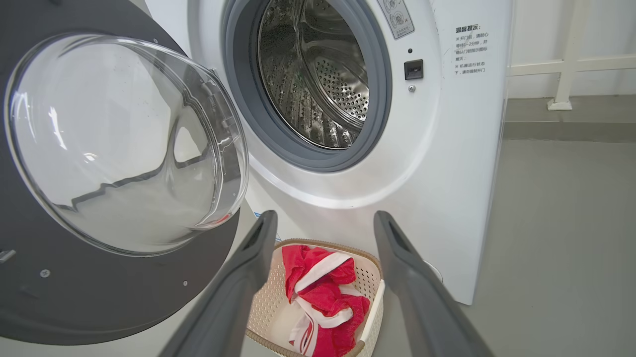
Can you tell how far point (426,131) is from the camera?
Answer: 33.3 cm
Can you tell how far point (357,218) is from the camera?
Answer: 49.9 cm
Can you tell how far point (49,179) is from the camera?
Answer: 21.2 cm
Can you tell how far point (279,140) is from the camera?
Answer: 54.2 cm
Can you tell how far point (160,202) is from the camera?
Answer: 30.3 cm
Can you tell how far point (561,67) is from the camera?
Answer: 77.1 cm
